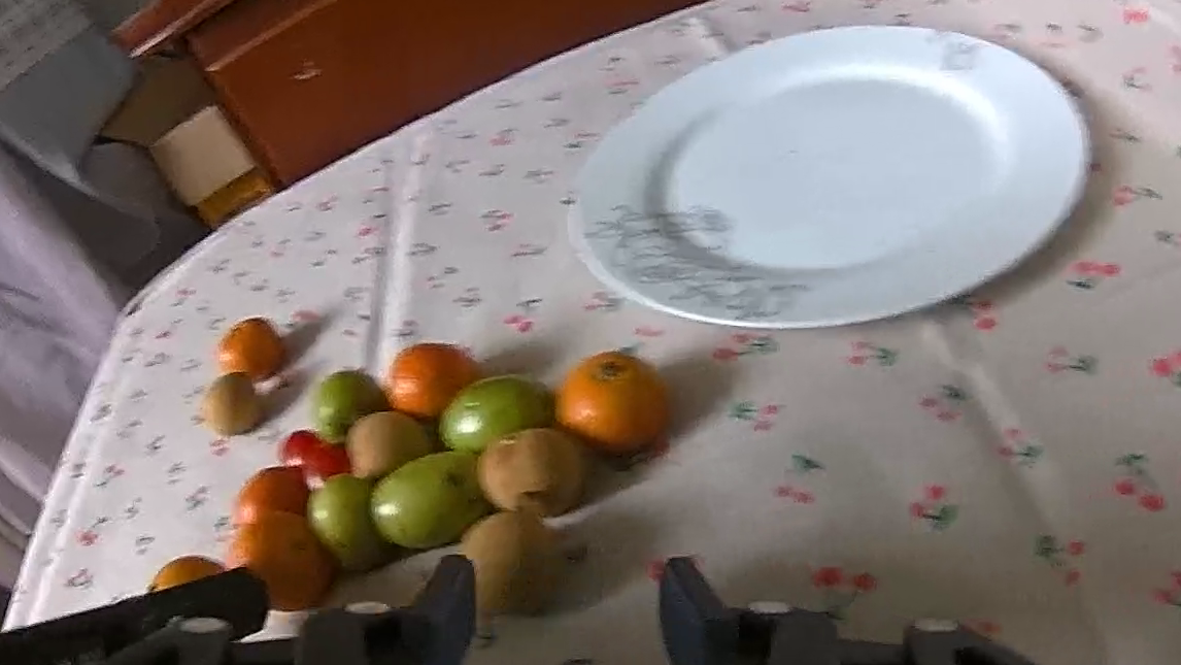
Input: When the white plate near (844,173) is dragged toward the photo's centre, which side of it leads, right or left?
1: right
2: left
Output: 2
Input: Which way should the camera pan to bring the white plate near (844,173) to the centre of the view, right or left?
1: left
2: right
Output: 2
